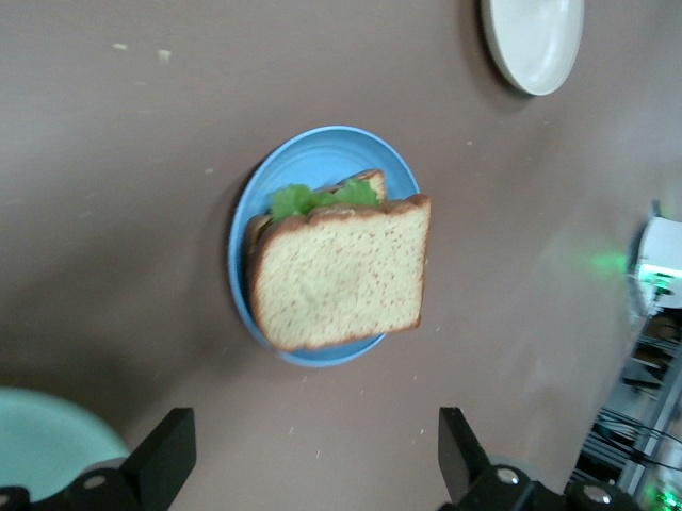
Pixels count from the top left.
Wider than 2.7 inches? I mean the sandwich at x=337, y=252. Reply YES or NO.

YES

